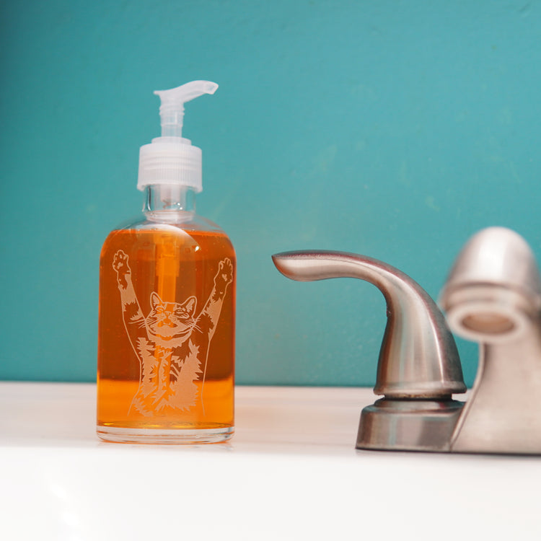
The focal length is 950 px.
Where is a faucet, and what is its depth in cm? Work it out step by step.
Position in the image: (401, 355)
Opposite edges: (343, 252), (446, 449)
Size in pixels = sqrt((446 - 343)**2 + (449 - 252)**2) = 222 px
True size ~ 10.7 cm
Distance from the camera = focal length * true size / size in pixels = 950 * 10.7 / 222 = 45.8 cm
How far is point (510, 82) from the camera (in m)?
0.59
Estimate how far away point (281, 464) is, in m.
0.44
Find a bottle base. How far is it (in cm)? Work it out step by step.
Position in the image: (164, 435)
Opposite edges: (97, 435), (231, 435)
Size in pixels = 231 - 97 = 134 px
True size ~ 6.8 cm
Distance from the camera = focal length * true size / size in pixels = 950 * 6.8 / 134 = 48.2 cm
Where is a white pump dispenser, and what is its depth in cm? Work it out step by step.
Position in the image: (172, 143)
Opposite edges: (164, 183), (189, 82)
Size in pixels = sqrt((189 - 164)**2 + (183 - 82)**2) = 104 px
True size ~ 5.6 cm
Distance from the camera = focal length * true size / size in pixels = 950 * 5.6 / 104 = 51.2 cm
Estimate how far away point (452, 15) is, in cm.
60.2
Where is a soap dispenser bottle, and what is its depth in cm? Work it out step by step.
Position in the image: (169, 303)
Opposite edges: (163, 441), (174, 89)
Size in pixels = sqrt((174 - 163)**2 + (441 - 89)**2) = 352 px
True size ~ 18.4 cm
Distance from the camera = focal length * true size / size in pixels = 950 * 18.4 / 352 = 49.7 cm
